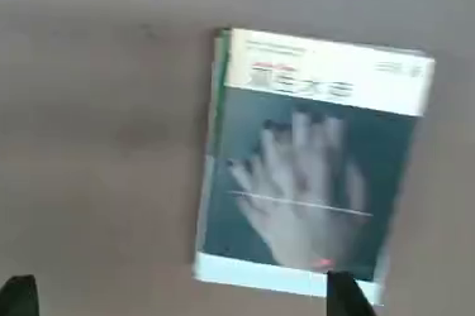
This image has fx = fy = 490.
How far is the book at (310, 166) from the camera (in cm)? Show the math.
Real size ~ 17.3 cm
Edges: (207, 153), (402, 178)
Apparent size = sqrt((402 - 207)**2 + (178 - 153)**2) = 197 px
Depth = focal length * real size / apparent size = 490 * 17.3 / 197 = 43.0 cm
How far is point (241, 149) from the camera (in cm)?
43.4
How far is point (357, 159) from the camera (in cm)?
42.7
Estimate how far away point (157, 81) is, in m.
0.48
